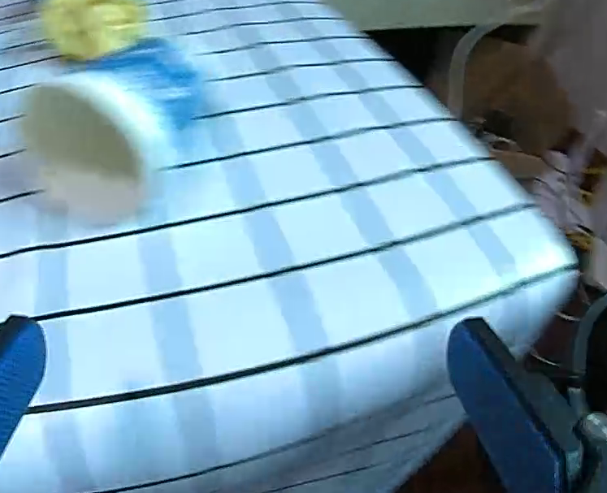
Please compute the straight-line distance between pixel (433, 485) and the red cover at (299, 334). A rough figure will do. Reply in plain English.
I can't answer that: there isn't a red cover in the photo.

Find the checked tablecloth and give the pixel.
(175, 261)

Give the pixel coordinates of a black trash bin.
I can't spot any black trash bin.

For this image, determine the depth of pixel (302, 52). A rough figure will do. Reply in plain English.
About 32 cm from the camera.

